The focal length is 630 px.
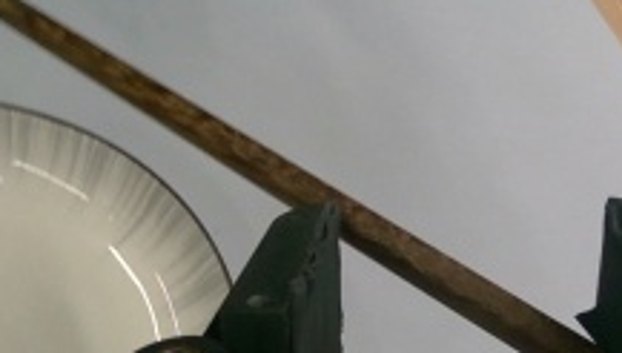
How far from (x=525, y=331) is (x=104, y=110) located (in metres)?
0.23

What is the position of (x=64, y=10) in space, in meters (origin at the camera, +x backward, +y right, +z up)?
(-0.298, -0.105, 0.072)

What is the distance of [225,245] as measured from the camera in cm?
26.0

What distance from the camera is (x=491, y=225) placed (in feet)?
0.97

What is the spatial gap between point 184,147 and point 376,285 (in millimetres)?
100

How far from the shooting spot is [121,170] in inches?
8.91

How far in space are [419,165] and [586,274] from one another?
0.10m

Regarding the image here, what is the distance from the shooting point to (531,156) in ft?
1.06

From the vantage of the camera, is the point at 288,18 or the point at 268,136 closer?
the point at 268,136

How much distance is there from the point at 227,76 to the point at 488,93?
140 mm

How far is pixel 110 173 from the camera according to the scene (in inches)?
8.97

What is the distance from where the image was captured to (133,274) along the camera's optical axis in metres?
0.23

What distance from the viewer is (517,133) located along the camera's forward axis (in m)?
0.33

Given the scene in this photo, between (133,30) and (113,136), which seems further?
(133,30)

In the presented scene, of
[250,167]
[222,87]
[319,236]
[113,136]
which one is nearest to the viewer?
[319,236]

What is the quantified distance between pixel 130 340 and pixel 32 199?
6.0 centimetres

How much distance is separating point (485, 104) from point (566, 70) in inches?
2.83

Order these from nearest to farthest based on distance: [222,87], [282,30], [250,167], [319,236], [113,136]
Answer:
[319,236] < [250,167] < [113,136] < [222,87] < [282,30]

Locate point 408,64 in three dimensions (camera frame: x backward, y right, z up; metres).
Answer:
(-0.333, 0.053, 0.060)

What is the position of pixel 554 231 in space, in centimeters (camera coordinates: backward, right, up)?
(-30.2, 12.4, -2.8)

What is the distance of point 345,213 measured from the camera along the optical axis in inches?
4.50

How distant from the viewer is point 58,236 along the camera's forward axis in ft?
0.76

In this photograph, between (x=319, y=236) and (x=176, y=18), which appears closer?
(x=319, y=236)
